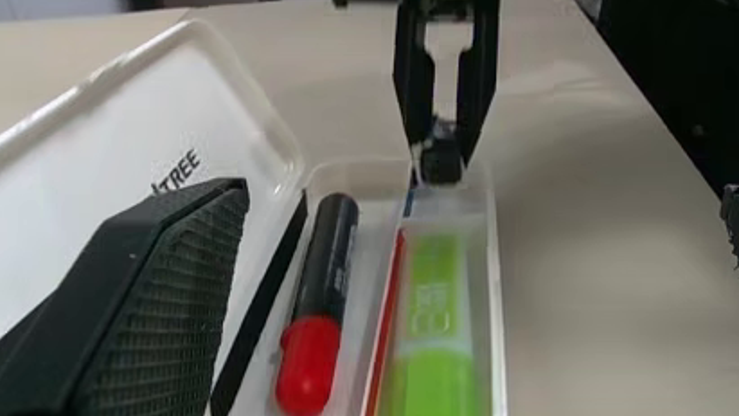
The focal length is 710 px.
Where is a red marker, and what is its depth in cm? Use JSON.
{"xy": [313, 335], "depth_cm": 22.9}
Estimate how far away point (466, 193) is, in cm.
32.5
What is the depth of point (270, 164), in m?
0.328
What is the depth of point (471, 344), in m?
0.225
